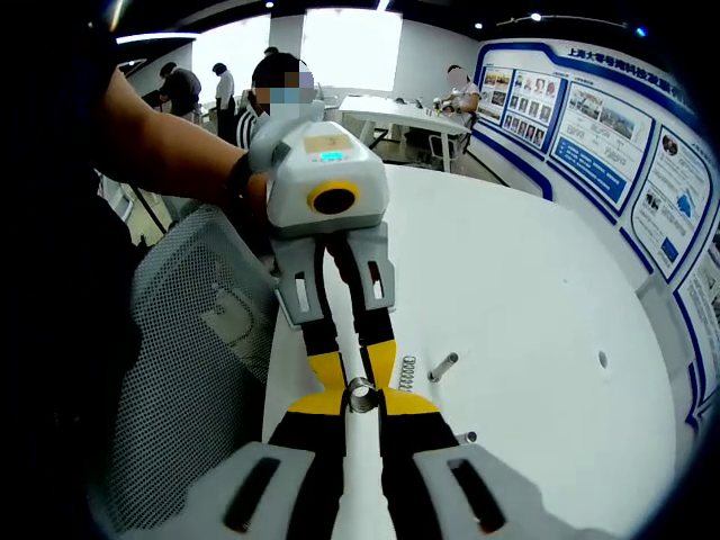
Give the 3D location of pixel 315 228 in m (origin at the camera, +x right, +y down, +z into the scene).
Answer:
(-0.032, -0.032, 0.152)

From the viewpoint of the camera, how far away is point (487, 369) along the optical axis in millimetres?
267

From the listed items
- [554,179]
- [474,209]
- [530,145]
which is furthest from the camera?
[530,145]

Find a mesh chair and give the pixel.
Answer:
[203, 326]

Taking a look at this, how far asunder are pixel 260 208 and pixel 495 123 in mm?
4117

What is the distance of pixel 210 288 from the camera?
0.223 meters

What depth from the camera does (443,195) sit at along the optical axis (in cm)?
58.4

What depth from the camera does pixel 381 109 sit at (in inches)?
71.76

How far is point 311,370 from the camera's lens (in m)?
0.252

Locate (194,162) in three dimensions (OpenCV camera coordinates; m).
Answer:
(-0.188, -0.127, 0.189)

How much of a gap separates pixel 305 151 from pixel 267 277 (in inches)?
9.38

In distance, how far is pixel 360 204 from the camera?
0.443 ft

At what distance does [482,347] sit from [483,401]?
0.079 m

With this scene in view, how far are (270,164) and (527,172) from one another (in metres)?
3.314

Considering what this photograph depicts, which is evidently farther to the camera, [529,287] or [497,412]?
[529,287]

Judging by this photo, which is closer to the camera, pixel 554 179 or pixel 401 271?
pixel 401 271

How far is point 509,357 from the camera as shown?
0.919ft

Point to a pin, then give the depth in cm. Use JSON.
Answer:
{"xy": [442, 365], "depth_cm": 22.8}

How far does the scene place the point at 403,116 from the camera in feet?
5.473
